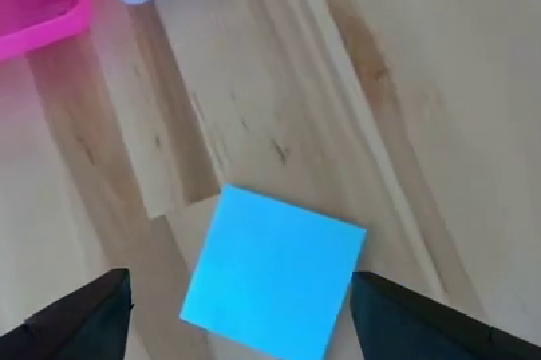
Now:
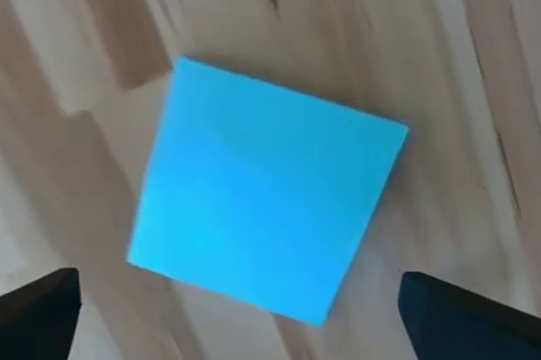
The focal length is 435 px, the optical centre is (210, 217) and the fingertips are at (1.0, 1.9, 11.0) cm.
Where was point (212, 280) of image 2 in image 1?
[238, 332]
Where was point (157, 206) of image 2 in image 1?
[204, 280]
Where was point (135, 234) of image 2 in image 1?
[187, 299]
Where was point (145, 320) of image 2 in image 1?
out of view
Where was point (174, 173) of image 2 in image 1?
[218, 258]
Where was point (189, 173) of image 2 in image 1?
[228, 257]
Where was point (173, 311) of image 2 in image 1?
out of view
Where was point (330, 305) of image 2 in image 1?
[322, 358]
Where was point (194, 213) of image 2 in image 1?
[229, 284]
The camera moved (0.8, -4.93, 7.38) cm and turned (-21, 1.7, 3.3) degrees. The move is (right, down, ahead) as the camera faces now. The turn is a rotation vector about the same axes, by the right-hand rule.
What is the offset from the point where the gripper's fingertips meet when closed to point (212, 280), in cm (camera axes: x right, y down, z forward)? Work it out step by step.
Same point in image 1: (238, 332)
Lens distortion: small
Without the rotation = (238, 332) rotated by (21, -1.7, -3.3) degrees = (226, 168)
Parallax in y = 168 - 280 = -112 px
Pixels from centre = 168 - 217 = -49 px
Depth = (focal length * move down - pixels from centre * move ahead) / parallax = (435 * (-4.93) - (-49) * 7.38) / (-112) = (-2144.55 - (-361.62)) / (-112) = -1782.93 / (-112) = 15.9 cm
Right of the camera = (x - centre x) * depth / focal length = (212 - 210) * 15.9 / 435 = 0.1 cm
Down from the camera = (y - centre y) * depth / focal length = (280 - 217) * 15.9 / 435 = 2.3 cm
From the fingertips = (right, down, depth) - fingertips = (0.1, 2.3, 15.9) - (1.0, 1.9, 11.0) = (-0.9, 0.4, 4.9) cm
If I closed now, would that point be between the fingertips? no
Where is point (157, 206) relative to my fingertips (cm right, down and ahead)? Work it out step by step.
Same point in image 1: (204, 280)
Lens distortion: small
Without the rotation = (204, 280) rotated by (21, -1.7, -3.3) degrees = (190, 119)
Parallax in y = 119 - 206 = -87 px
Pixels from centre = 119 - 217 = -98 px
Depth = (focal length * move down - pixels from centre * move ahead) / parallax = (435 * (-4.93) - (-98) * 7.38) / (-87) = (-2144.55 - (-723.24)) / (-87) = -1421.31 / (-87) = 16.3 cm
Right of the camera = (x - centre x) * depth / focal length = (157 - 210) * 16.3 / 435 = -2.0 cm
Down from the camera = (y - centre y) * depth / focal length = (206 - 217) * 16.3 / 435 = -0.4 cm
From the fingertips = (right, down, depth) - fingertips = (-2.0, -0.4, 16.3) - (1.0, 1.9, 11.0) = (-3.0, -2.3, 5.3) cm
If I closed now, would that point be between the fingertips? no
